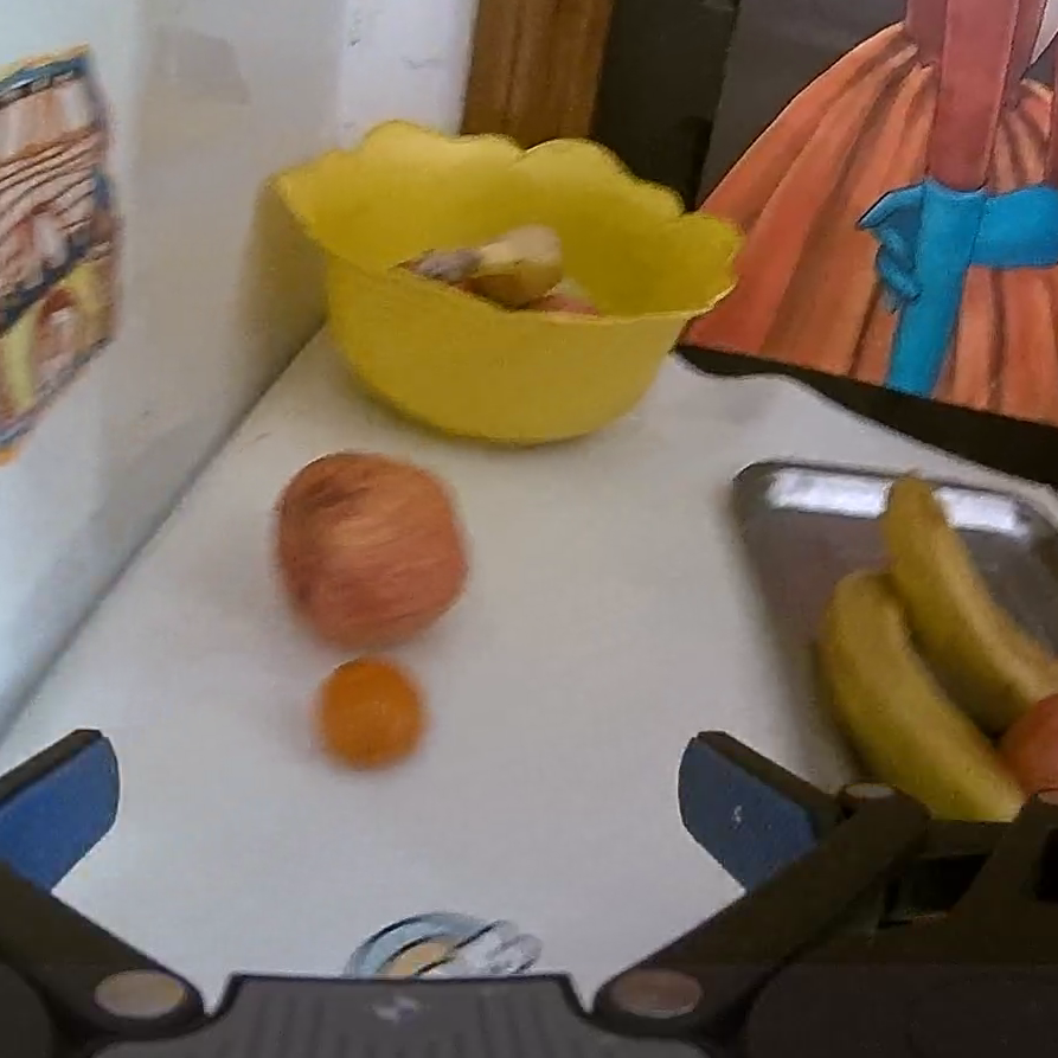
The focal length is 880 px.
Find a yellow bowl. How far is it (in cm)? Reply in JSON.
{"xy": [462, 364], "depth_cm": 35.5}
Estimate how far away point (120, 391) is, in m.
0.287
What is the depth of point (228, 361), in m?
0.389
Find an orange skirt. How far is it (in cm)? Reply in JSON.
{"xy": [1047, 347], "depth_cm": 72.4}
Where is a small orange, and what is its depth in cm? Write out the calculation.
Pixel: (370, 700)
Opposite edges: (357, 660), (384, 766)
Apparent span = √((384 − 357)² + (766 − 660)²) = 109 px
True span ≈ 3.2 cm
Depth = focal length × true span ÷ apparent span = 880 × 3.2 ÷ 109 = 25.8 cm
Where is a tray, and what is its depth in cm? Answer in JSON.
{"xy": [805, 519], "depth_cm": 39.1}
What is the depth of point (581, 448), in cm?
41.9
